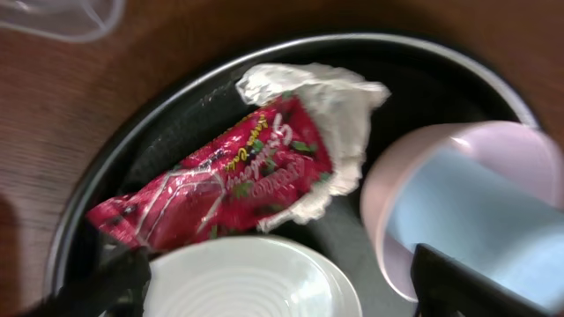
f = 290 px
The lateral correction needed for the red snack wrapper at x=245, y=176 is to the left.
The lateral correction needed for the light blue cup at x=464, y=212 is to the right.
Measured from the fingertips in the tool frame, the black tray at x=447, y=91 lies 4.3 inches to the right, 1.2 inches up and 4.6 inches forward.
